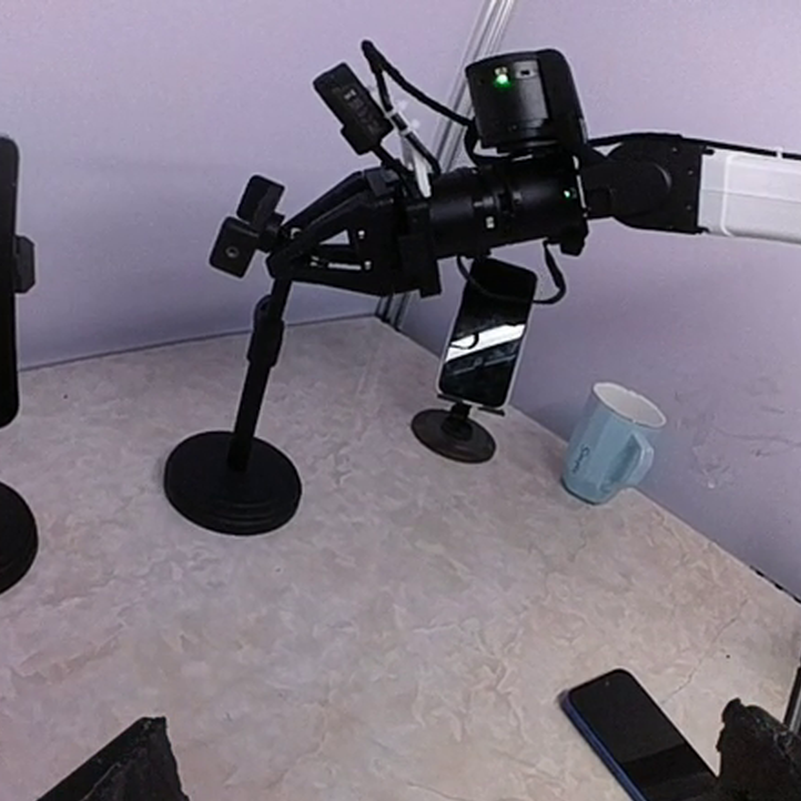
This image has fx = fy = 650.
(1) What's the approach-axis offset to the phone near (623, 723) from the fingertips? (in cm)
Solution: About 21.8 cm.
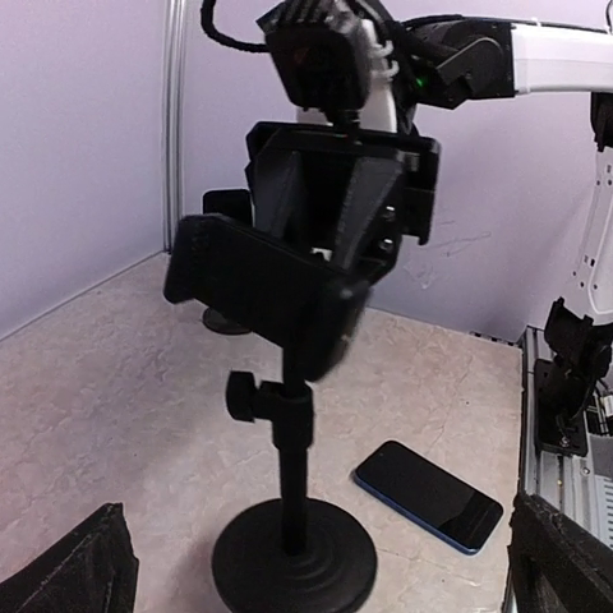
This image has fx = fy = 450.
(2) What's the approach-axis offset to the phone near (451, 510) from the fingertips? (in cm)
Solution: About 20.0 cm.
